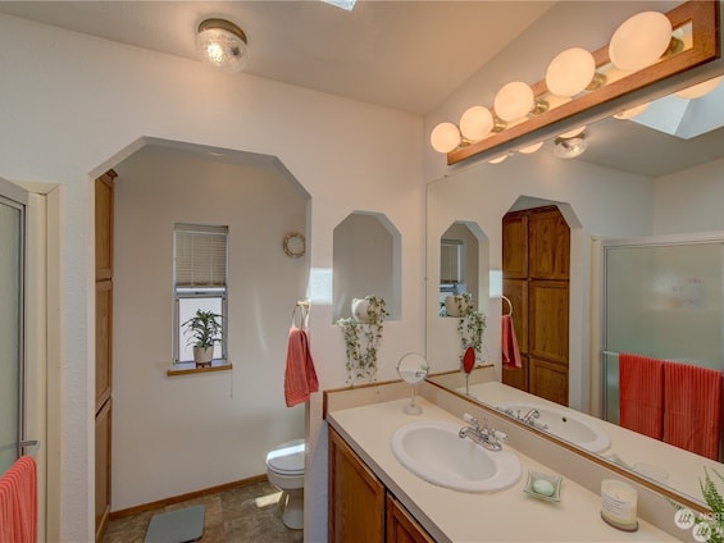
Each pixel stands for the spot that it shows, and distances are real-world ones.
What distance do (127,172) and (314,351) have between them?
1787mm

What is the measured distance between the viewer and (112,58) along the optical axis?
138cm

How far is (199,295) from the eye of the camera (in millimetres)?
2594

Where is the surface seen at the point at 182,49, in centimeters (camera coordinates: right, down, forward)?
(-74, -92, 142)

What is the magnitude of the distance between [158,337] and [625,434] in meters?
2.60

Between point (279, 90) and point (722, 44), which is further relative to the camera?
point (279, 90)

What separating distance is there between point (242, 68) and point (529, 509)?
1881 mm

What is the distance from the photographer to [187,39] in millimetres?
1363

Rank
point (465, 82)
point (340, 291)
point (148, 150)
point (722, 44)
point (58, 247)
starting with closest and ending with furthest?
1. point (722, 44)
2. point (58, 247)
3. point (465, 82)
4. point (148, 150)
5. point (340, 291)

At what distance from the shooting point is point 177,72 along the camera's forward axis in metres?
1.48

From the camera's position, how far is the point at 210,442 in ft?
8.25

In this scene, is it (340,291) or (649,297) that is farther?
(340,291)

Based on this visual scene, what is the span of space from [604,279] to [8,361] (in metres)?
2.04

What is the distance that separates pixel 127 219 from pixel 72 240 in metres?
1.08

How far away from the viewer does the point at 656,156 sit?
104 centimetres

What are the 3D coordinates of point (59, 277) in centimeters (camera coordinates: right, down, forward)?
(-116, 2, 132)

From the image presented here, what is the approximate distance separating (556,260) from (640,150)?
43 cm

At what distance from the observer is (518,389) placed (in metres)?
1.45

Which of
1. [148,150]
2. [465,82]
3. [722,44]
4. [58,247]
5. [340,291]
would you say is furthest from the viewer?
[340,291]

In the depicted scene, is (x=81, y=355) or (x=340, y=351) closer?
(x=81, y=355)

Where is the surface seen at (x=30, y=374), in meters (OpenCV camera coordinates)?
(-1.20, 0.38, 1.25)

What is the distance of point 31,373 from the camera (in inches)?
49.5

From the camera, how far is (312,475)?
1750 millimetres
